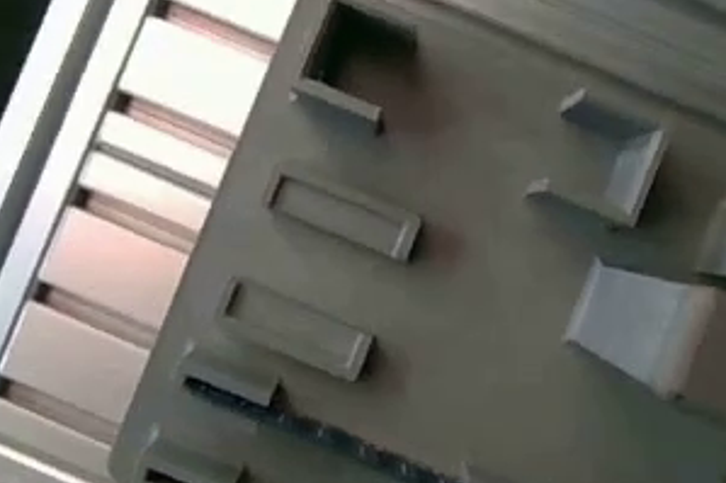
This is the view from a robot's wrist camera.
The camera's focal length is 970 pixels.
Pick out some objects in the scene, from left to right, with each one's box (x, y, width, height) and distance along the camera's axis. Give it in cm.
gray plastic block: [182, 347, 97, 61]; 33.8 cm
gray plastic block: [219, 279, 155, 102]; 35.2 cm
gray plastic block: [267, 167, 153, 95]; 35.2 cm
gray plastic block: [291, 2, 124, 134]; 35.6 cm
gray plastic block: [524, 87, 144, 141]; 33.3 cm

